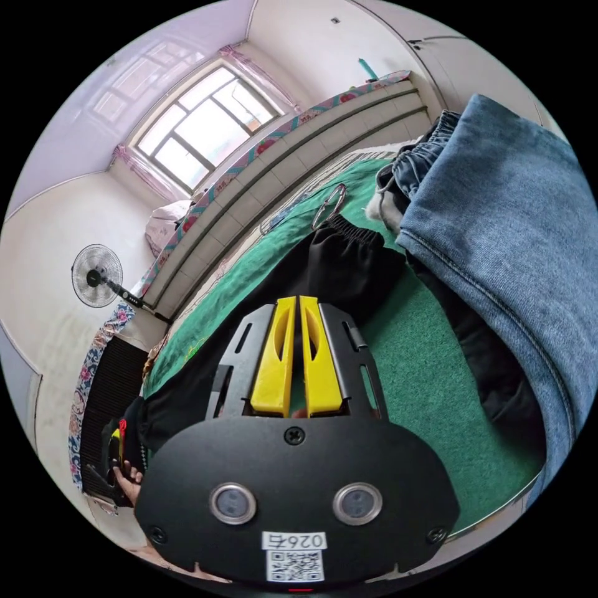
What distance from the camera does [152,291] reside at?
4.315ft

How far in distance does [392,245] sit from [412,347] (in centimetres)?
15.3

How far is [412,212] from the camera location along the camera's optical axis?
0.438 ft

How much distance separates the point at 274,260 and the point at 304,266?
0.502 ft

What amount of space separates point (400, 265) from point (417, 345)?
10.2cm

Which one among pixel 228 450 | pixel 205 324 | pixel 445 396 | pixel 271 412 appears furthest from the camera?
pixel 205 324

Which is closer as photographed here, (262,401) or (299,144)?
(262,401)

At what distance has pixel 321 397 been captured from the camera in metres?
0.062

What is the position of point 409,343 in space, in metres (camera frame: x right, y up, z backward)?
(0.115, -0.043, -0.160)

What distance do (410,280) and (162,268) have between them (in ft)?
5.638

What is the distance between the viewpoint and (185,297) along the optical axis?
4.855ft

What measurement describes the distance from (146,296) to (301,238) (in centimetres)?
175.7

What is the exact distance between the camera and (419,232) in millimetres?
127

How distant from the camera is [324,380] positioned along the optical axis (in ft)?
0.222

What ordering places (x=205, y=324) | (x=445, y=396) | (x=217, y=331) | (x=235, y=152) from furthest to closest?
(x=235, y=152), (x=205, y=324), (x=217, y=331), (x=445, y=396)

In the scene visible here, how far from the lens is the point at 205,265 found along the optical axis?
136.2 centimetres

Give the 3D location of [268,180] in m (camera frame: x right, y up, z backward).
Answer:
(-0.228, 0.883, -1.089)

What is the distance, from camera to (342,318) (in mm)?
98

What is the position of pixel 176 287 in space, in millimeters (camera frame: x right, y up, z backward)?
(-1146, 137, -1387)

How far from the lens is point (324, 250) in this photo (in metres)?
0.235

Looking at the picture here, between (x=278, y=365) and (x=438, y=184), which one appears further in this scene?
(x=438, y=184)

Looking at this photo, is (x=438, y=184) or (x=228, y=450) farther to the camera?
(x=438, y=184)

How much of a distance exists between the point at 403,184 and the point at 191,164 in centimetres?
383.9
